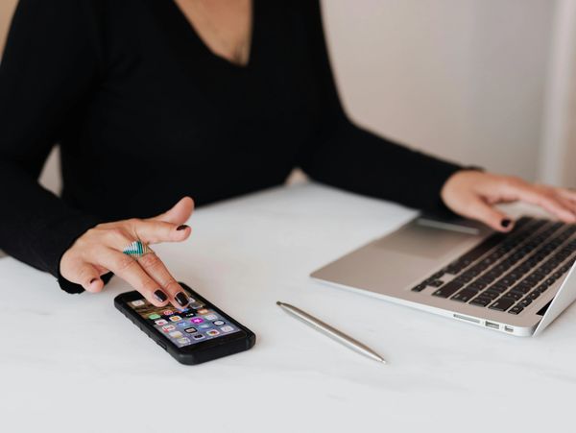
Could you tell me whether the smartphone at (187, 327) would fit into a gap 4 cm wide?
Nope.

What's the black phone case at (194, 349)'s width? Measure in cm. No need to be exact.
6

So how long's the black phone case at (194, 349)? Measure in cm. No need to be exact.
13

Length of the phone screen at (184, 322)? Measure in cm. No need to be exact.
11

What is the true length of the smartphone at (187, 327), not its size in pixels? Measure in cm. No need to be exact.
14

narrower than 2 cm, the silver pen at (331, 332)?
Yep.

